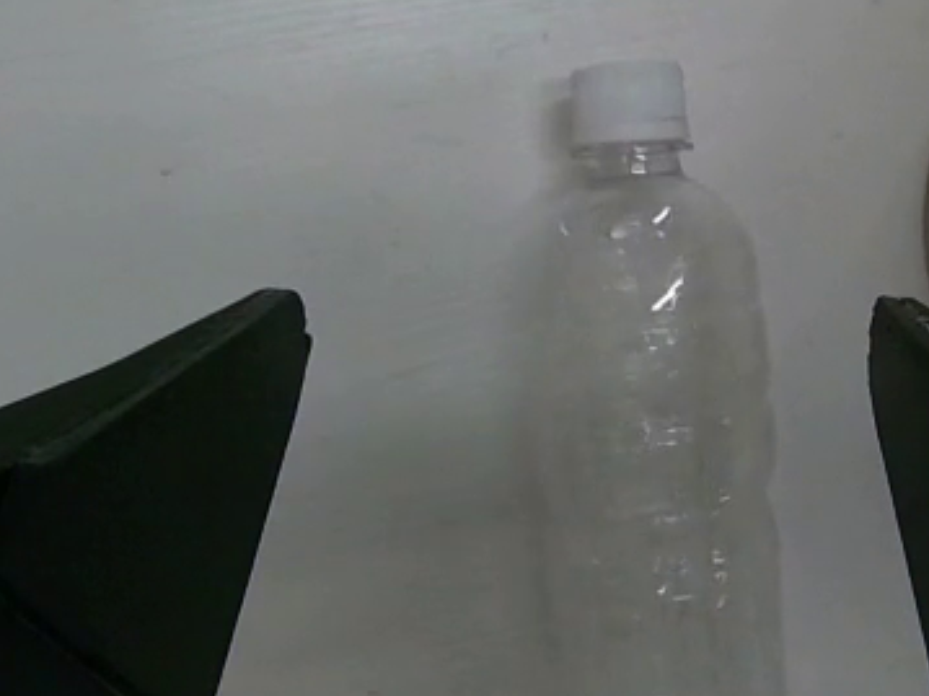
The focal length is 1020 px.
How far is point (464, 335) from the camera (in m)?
0.297
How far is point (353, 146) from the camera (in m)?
0.288
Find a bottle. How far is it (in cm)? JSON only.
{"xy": [655, 420], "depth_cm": 27.6}
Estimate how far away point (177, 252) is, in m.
0.280
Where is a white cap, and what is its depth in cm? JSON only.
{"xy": [627, 102], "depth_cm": 26.6}
